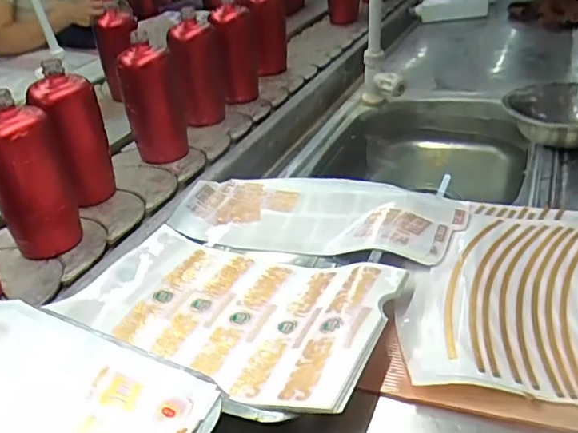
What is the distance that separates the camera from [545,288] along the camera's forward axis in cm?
49.5

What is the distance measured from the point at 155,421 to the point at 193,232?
0.33 metres

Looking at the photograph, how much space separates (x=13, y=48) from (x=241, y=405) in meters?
1.34

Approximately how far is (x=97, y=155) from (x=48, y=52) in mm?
763

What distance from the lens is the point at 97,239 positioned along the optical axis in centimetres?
66.6

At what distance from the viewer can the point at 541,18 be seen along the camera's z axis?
1.02m

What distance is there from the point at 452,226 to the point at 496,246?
60 mm

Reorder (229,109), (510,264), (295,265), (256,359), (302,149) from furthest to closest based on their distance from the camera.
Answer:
(229,109) → (302,149) → (295,265) → (510,264) → (256,359)

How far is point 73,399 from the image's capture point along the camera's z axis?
401 millimetres

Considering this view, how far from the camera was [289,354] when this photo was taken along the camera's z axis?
0.47 metres

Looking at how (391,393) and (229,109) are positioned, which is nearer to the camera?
(391,393)

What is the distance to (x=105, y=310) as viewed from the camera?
1.784 ft

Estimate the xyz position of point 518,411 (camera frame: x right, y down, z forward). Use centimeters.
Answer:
(16.4, 14.0, 40.2)

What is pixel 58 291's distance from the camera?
0.57 metres

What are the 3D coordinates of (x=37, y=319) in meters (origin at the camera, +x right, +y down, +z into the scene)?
(-0.223, 0.091, 0.479)

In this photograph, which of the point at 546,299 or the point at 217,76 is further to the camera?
the point at 217,76

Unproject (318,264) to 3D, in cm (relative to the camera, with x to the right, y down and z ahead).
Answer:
(3.2, 5.2, 59.7)

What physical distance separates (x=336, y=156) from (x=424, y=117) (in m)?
0.18

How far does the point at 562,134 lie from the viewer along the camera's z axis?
28.27 inches

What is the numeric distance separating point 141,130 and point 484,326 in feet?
1.94

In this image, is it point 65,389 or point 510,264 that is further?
point 510,264

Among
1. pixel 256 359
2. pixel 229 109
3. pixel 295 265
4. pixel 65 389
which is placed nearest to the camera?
pixel 65 389

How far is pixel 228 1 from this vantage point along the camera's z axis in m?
1.08
